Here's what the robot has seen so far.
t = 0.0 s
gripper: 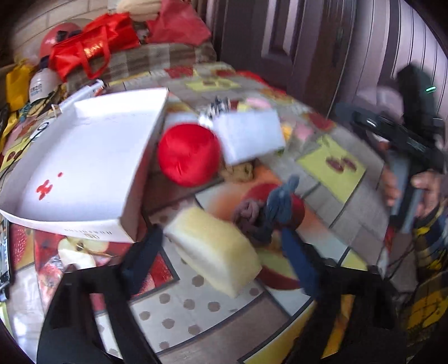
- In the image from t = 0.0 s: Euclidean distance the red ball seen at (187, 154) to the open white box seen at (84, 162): 17.2 centimeters
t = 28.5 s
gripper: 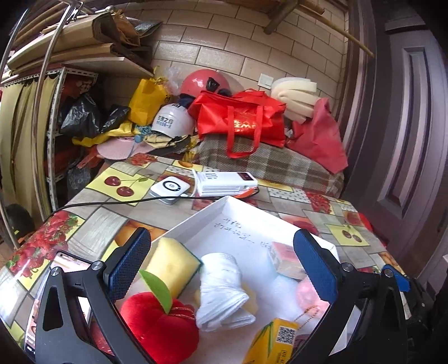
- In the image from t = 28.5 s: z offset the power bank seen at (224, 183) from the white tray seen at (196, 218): 14.7 centimeters
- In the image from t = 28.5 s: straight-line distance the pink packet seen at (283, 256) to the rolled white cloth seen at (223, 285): 11.2 centimeters
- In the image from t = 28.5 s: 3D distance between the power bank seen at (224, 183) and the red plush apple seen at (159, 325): 34.1 centimeters
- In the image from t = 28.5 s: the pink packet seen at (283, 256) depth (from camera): 20.9 centimeters
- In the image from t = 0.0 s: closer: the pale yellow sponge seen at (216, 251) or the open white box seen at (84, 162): The pale yellow sponge
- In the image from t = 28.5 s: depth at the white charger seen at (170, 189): 35.4 centimeters
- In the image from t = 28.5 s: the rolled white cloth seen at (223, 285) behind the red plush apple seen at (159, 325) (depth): 5.2 centimeters
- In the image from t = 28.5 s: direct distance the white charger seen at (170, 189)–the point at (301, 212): 36.8 centimeters
